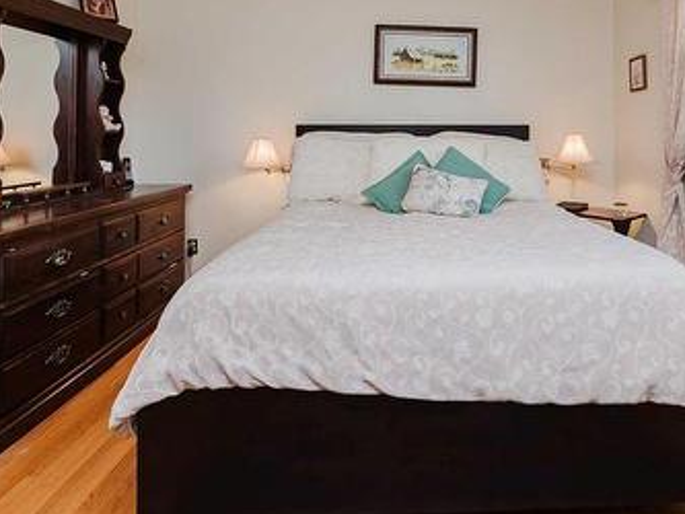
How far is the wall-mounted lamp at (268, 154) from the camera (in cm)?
401.2
